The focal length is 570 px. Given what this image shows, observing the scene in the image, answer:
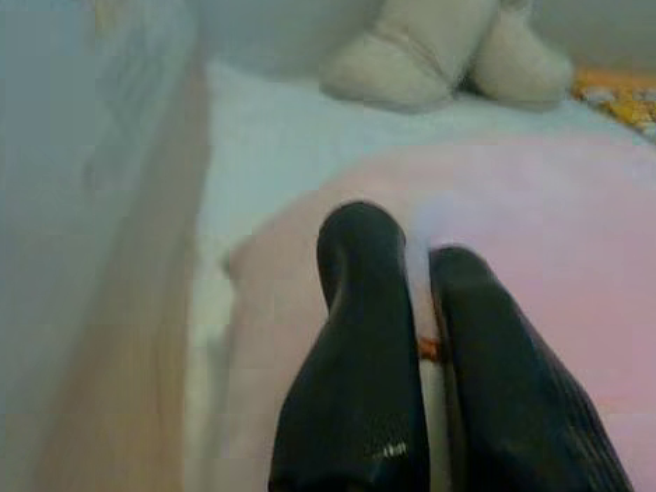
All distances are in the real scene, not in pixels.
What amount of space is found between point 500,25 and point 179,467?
3.091 feet

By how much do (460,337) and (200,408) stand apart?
13.66 inches

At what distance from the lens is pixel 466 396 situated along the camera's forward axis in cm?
6.5

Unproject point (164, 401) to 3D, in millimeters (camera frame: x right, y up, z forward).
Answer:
(-101, -97, 368)

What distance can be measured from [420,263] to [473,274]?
16mm

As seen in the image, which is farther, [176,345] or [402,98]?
[402,98]

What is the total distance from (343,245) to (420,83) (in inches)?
36.82

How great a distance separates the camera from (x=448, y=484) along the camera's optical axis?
0.217 feet

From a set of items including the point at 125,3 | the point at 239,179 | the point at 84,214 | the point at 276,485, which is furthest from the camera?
the point at 239,179

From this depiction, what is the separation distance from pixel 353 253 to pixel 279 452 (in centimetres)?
3.3

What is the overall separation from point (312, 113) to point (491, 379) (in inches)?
33.95

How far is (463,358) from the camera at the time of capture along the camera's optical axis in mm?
69

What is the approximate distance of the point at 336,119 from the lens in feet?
2.913

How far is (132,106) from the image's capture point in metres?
0.511

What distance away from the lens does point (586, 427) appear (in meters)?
0.061

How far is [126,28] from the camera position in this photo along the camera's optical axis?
536 millimetres

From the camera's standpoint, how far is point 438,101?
99.3 cm

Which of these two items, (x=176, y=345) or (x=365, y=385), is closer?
(x=365, y=385)

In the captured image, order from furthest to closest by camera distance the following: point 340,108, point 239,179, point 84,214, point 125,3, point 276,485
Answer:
point 340,108, point 239,179, point 125,3, point 84,214, point 276,485

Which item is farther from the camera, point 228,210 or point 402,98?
point 402,98

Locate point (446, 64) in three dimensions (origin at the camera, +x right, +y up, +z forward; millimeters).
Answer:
(213, 323, 993)

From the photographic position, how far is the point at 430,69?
98.1 centimetres

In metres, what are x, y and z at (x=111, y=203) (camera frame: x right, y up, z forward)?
(-0.156, 0.031, 0.423)
